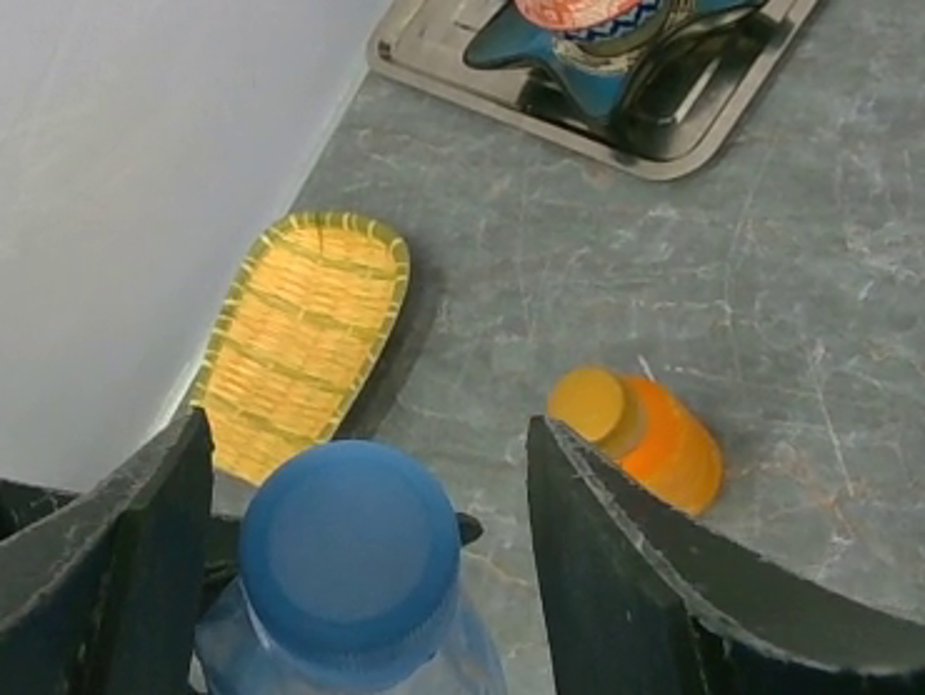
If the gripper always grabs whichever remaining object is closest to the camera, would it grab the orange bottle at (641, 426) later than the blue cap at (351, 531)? yes
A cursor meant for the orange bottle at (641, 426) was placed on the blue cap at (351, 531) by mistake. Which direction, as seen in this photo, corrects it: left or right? right
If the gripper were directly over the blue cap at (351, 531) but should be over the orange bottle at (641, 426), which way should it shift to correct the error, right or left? right
